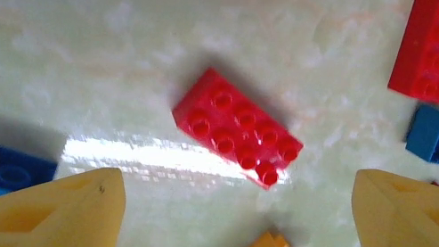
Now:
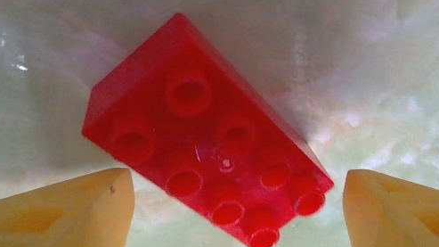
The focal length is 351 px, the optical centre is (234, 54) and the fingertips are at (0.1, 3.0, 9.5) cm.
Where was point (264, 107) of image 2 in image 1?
[259, 107]
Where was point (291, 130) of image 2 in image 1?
[276, 120]
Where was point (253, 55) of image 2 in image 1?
[249, 82]
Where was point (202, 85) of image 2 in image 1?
[227, 96]
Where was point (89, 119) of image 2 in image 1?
[179, 121]
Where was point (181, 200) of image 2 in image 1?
[224, 158]
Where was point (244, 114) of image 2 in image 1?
[248, 108]
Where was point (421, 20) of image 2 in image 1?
[334, 52]
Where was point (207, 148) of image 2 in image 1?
[234, 127]
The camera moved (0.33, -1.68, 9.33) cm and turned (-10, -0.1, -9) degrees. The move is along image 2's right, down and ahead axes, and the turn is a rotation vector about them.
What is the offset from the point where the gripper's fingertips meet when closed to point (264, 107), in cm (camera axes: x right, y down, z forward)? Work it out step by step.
Match in image 1: (259, 107)
Lens distortion: small
Without the rotation = (259, 107) rotated by (10, 0.1, 9) degrees = (256, 49)
Shift in y = 49 - 107 = -58 px
Pixels from centre = 49 - 54 = -5 px
Depth = (focal length * move down - pixels from centre * move ahead) / shift = (351 * (-1.68) - (-5) * 9.33) / (-58) = (-589.68 - (-46.65)) / (-58) = -543.03 / (-58) = 9.4 cm
Right of the camera = (x - centre x) * depth / focal length = (264 - 234) * 9.4 / 351 = 0.8 cm
Down from the camera = (y - centre y) * depth / focal length = (107 - 54) * 9.4 / 351 = 1.4 cm
Offset = (right, down, depth) - fingertips = (0.8, 1.4, 9.4) - (0.1, 3.0, 9.5) = (0.7, -1.6, -0.1) cm
Between the fingers? maybe
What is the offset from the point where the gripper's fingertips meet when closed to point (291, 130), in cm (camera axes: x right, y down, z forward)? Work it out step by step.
Match in image 1: (276, 120)
Lens distortion: small
Without the rotation = (276, 120) rotated by (10, 0.1, 9) degrees = (270, 64)
Shift in y = 64 - 130 = -66 px
Pixels from centre = 64 - 54 = 10 px
Depth = (focal length * move down - pixels from centre * move ahead) / shift = (351 * (-1.68) - 10 * 9.33) / (-66) = (-589.68 - 93.3) / (-66) = -682.98 / (-66) = 10.3 cm
Right of the camera = (x - centre x) * depth / focal length = (291 - 234) * 10.3 / 351 = 1.7 cm
Down from the camera = (y - centre y) * depth / focal length = (130 - 54) * 10.3 / 351 = 2.2 cm
Offset = (right, down, depth) - fingertips = (1.7, 2.2, 10.3) - (0.1, 3.0, 9.5) = (1.6, -0.8, 0.8) cm
Between the fingers? maybe
